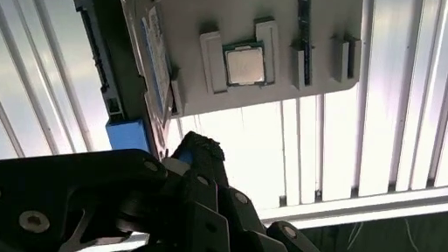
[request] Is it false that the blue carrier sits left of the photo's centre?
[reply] No
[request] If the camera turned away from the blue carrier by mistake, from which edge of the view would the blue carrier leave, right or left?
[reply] Left
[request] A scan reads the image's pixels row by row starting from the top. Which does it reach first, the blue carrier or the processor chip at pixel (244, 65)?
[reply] The processor chip
